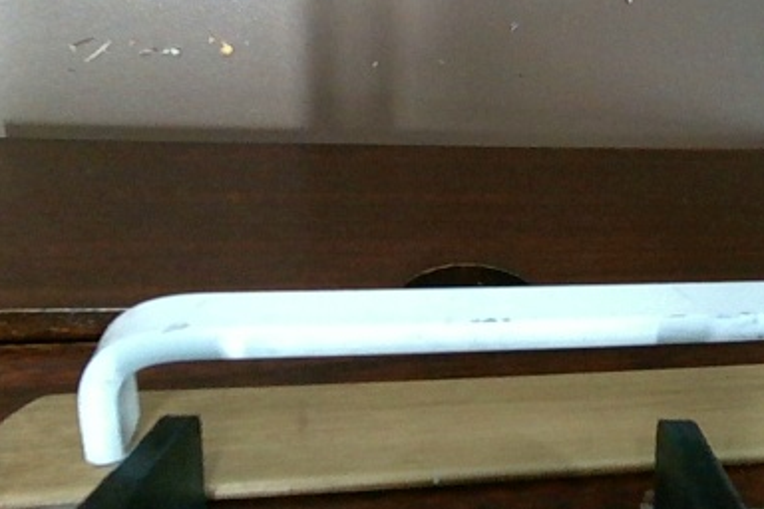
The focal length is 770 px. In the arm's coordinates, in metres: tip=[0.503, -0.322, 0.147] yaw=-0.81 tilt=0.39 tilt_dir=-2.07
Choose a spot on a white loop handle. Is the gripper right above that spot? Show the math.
White loop handle: pixel (267, 325)
Where the gripper would land: (431, 441)
Gap right in the picture: about -0.029 m
Gap up in the picture: about 0.035 m
Picture right, in the arm's axes = (cos(yaw), sin(yaw)) = (cos(-0.81), sin(-0.81)) = (0.689, -0.724)
Picture up, in the arm's axes = (-sin(yaw), cos(yaw)) = (0.724, 0.689)
Move = gap right * picture right + gap up * picture up = -0.029 * (0.689, -0.724) + 0.035 * (0.724, 0.689) = (0.005, 0.045) m
New position = tip + move = (0.503, -0.322) + (0.005, 0.045) = (0.508, -0.277) m
Distance to move = sqrt(0.005^2 + 0.045^2) = 0.045 m
Lined up (within 0.02 m)? 0.045 >= 0.02, so no
